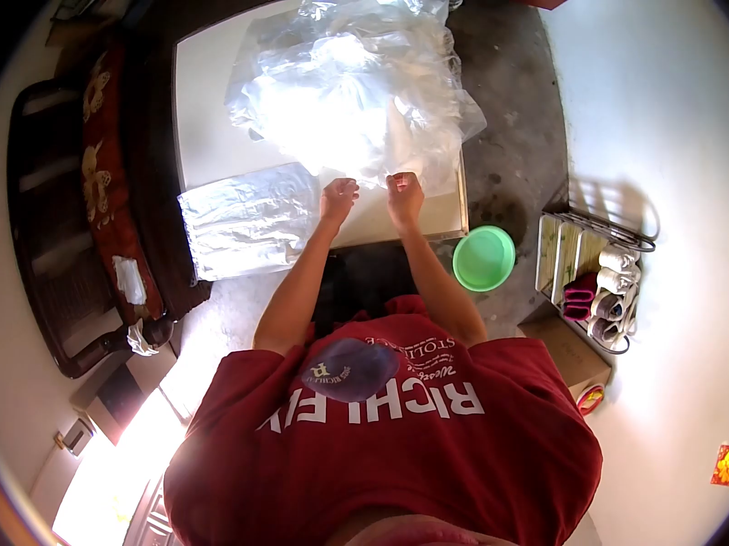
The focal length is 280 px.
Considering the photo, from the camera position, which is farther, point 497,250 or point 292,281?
point 497,250

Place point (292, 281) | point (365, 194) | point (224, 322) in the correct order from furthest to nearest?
point (224, 322) > point (365, 194) > point (292, 281)

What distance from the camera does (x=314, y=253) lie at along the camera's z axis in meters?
0.455

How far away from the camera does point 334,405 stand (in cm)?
25.2

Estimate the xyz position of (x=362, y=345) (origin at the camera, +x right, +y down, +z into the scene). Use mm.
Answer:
(-2, 88, 331)

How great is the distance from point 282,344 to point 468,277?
1.147 metres

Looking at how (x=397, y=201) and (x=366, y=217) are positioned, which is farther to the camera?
(x=366, y=217)

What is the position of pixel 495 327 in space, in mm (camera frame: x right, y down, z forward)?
(777, 328, 1512)

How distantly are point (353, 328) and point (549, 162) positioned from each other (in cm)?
144.7

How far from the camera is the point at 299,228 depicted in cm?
72.7

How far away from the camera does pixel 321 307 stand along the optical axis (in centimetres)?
52.0

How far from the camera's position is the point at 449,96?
53.3 centimetres

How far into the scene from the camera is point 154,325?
100.3 cm

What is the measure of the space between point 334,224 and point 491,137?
1162 millimetres

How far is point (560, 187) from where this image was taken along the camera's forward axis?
3.933ft

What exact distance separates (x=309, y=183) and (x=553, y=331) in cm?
145.8

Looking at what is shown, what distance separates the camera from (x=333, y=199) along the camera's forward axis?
20.51 inches

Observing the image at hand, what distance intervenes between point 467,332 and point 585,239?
3.162 ft

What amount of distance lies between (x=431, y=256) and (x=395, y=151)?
0.259 meters

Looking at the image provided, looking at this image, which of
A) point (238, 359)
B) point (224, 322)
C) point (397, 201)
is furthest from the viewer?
point (224, 322)

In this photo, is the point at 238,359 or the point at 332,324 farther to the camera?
the point at 332,324

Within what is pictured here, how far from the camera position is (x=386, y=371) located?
284mm

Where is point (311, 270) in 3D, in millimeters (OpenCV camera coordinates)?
(-86, -4, 445)
